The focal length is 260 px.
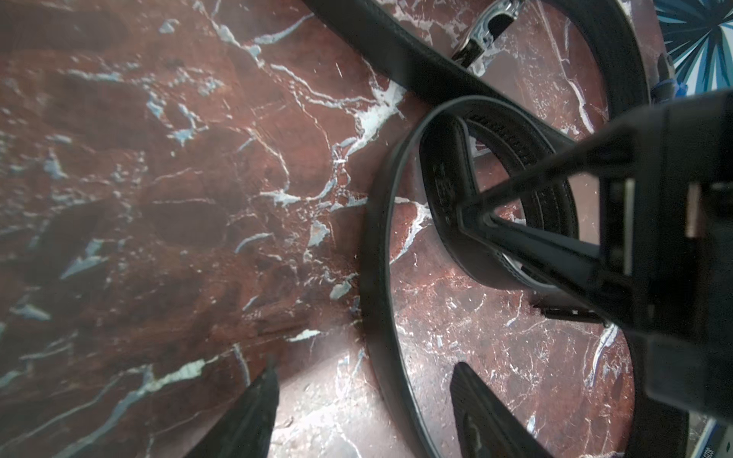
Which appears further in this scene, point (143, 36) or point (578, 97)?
point (578, 97)

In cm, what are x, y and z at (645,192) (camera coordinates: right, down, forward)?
(7.9, -0.9, 7.2)

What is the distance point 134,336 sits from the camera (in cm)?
10.4

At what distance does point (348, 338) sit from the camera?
0.140 metres

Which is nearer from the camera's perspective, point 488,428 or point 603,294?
point 488,428

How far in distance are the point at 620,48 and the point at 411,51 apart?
27.8 centimetres

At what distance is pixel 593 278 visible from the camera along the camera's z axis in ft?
0.307

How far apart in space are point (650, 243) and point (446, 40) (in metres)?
0.189

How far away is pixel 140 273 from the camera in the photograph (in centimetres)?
10.7

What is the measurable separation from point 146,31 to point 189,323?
12.6 cm

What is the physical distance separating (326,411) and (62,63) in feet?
0.606

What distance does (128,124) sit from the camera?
0.363 feet

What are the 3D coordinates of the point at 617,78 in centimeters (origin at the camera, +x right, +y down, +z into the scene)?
(27.4, -15.3, 27.8)

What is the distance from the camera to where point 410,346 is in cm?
15.6

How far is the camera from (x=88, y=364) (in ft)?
0.319

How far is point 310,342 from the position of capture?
0.132 metres

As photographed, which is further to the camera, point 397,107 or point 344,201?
point 397,107
